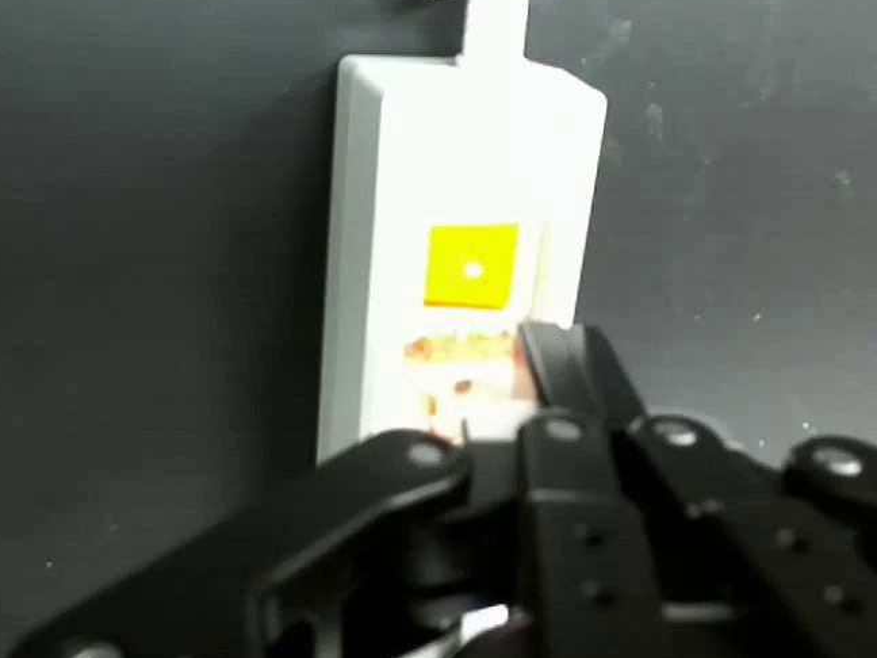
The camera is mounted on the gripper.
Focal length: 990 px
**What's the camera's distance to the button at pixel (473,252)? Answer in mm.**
220

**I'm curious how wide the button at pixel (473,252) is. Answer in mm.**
20

